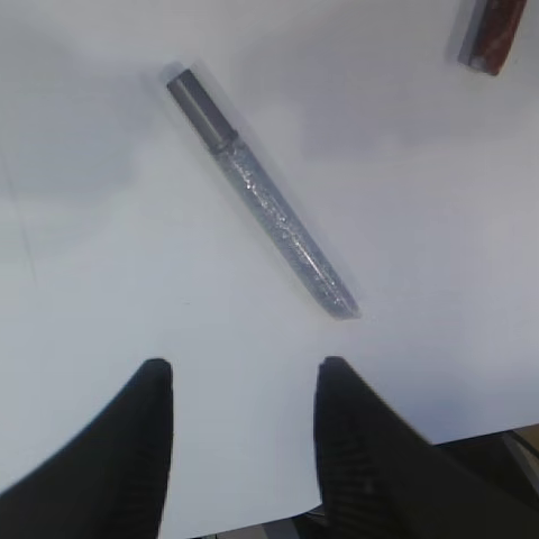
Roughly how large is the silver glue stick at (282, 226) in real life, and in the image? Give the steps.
Real size ≈ 12.9 cm
Edge pixels: (177, 75), (347, 318)
Size in the image = sqrt((347 - 177)^2 + (318 - 75)^2) = 297 px
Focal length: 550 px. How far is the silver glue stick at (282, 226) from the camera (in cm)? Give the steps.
Distance from the camera = focal length * real size / size in the image = 550 * 12.9 / 297 = 23.9 cm
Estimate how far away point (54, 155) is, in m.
0.221
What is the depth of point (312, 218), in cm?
24.6
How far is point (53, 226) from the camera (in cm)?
22.8
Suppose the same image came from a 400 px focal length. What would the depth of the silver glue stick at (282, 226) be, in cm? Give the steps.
Distance from the camera = focal length * real size / size in the image = 400 * 12.9 / 297 = 17.4 cm
